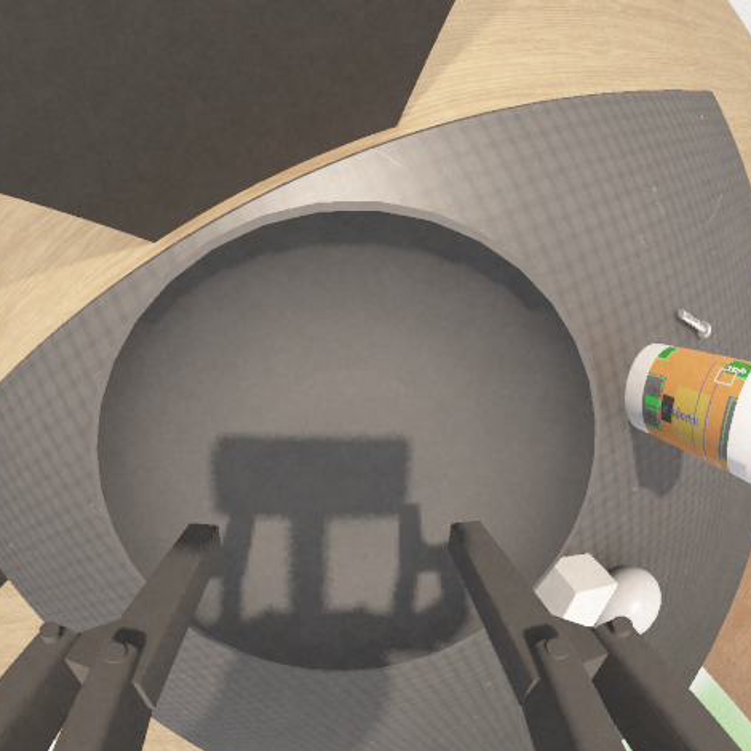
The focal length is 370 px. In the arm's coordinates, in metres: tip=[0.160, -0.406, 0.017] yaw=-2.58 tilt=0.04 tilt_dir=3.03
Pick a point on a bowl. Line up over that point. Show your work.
Bowl: pixel (345, 430)
Where the gripper would land: (329, 445)
Offset right in the image ≈ 0.008 m
Offset up in the image ≈ 0.007 m
Image right, in the arm's axes = (cos(yaw), sin(yaw)) = (cos(-2.58), sin(-2.58)) = (-0.846, -0.533)
Image up, in the arm's axes = (-sin(yaw), cos(yaw)) = (0.533, -0.846)
Move = offset right × image right + offset up × image up = 0.008 × (-0.846, -0.533) + 0.007 × (0.533, -0.846) = (-0.003, -0.010) m
Goal = tip + move = (0.160, -0.406) + (-0.003, -0.010) = (0.157, -0.416) m
Length of the move = √((-0.003)² + (-0.010)²) = 0.010 m
Lined up before the move (within 0.02 m)? 0.010 < 0.02, so yes
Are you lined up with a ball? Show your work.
Ball: pixel (633, 598)
Where the gripper would land: (329, 445)
Offset right in the image ≈ 0.198 m
Offset up in the image ≈ -0.112 m
Image right, in the arm's axes = (cos(yaw), sin(yaw)) = (cos(-2.58), sin(-2.58)) = (-0.846, -0.533)
Image up, in the arm's axes = (-sin(yaw), cos(yaw)) = (0.533, -0.846)
Move = offset right × image right + offset up × image up = 0.198 × (-0.846, -0.533) + (-0.112) × (0.533, -0.846) = (-0.227, -0.011) m
Goal = tip + move = (0.160, -0.406) + (-0.227, -0.011) = (-0.067, -0.417) m
Length of the move = √((-0.227)² + (-0.011)²) = 0.227 m
Lined up (within 0.02 m)? 0.227 ≥ 0.02, so no
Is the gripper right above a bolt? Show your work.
Bolt: pixel (699, 326)
Where the gripper would land: (329, 445)
Offset right in the image ≈ 0.240 m
Offset up in the image ≈ 0.065 m
Image right, in the arm's axes = (cos(yaw), sin(yaw)) = (cos(-2.58), sin(-2.58)) = (-0.846, -0.533)
Image up, in the arm's axes = (-sin(yaw), cos(yaw)) = (0.533, -0.846)
Move = offset right × image right + offset up × image up = 0.240 × (-0.846, -0.533) + 0.065 × (0.533, -0.846) = (-0.168, -0.183) m
Goal = tip + move = (0.160, -0.406) + (-0.168, -0.183) = (-0.008, -0.589) m
Length of the move = √((-0.168)² + (-0.183)²) = 0.248 m
Lined up (within 0.02 m)? 0.248 ≥ 0.02, so no
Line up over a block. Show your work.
Block: pixel (577, 588)
Where the gripper would land: (329, 445)
Offset right in the image ≈ 0.141 m
Offset up in the image ≈ -0.089 m
Image right, in the arm's axes = (cos(yaw), sin(yaw)) = (cos(-2.58), sin(-2.58)) = (-0.846, -0.533)
Image up, in the arm's axes = (-sin(yaw), cos(yaw)) = (0.533, -0.846)
Move = offset right × image right + offset up × image up = 0.141 × (-0.846, -0.533) + (-0.089) × (0.533, -0.846) = (-0.167, 0.000) m
Goal = tip + move = (0.160, -0.406) + (-0.167, 0.000) = (-0.007, -0.406) m
Length of the move = √((-0.167)² + 0.000²) = 0.167 m
Lined up before the move (within 0.02 m)? 0.167 ≥ 0.02, so no
